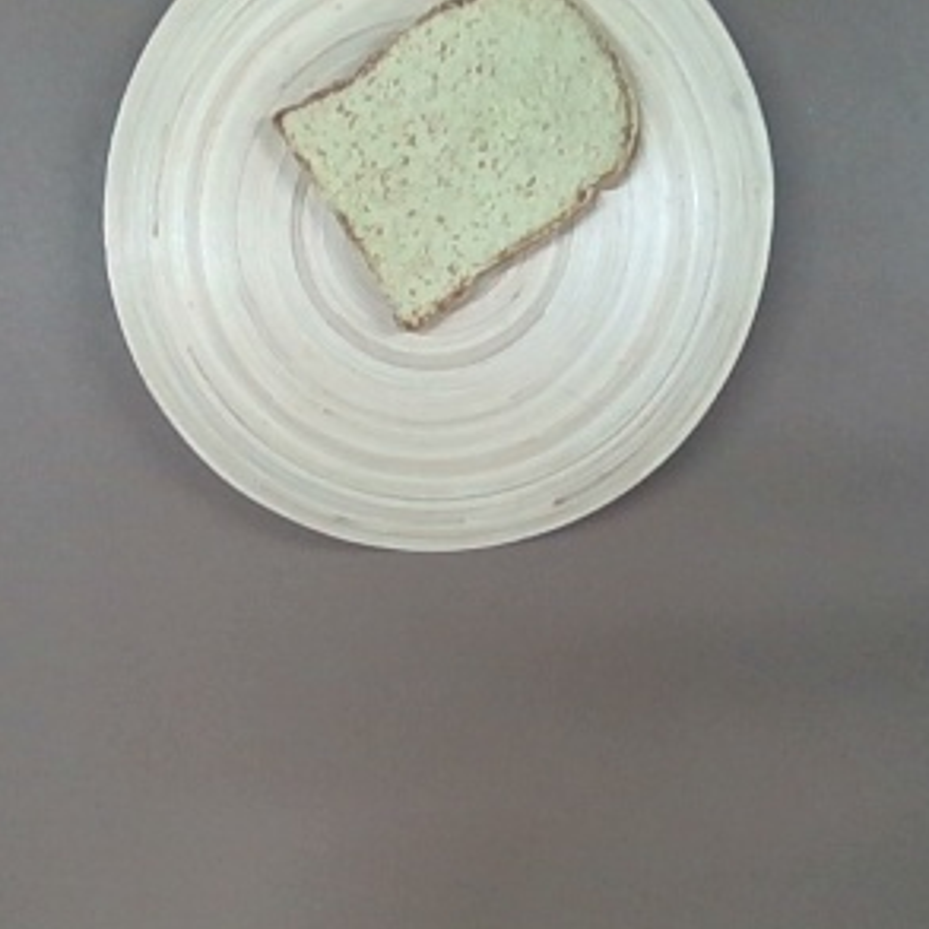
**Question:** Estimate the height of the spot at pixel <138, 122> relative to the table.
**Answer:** Measured up from the table, the spot at pixel <138, 122> is at 3.2 cm.

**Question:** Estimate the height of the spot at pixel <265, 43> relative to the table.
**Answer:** The spot at pixel <265, 43> is 2.6 cm above the table.

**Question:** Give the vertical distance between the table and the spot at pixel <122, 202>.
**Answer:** Measured up from the table, the spot at pixel <122, 202> is at 3.1 cm.

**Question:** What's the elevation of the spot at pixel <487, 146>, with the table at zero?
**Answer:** Relative to the table, the height of the spot at pixel <487, 146> is 3.4 cm.

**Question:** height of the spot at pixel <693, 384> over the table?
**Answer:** The spot at pixel <693, 384> is 3.5 cm above the table.

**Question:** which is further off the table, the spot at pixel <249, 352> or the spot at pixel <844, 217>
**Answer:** The one that's higher is the spot at pixel <249, 352>.

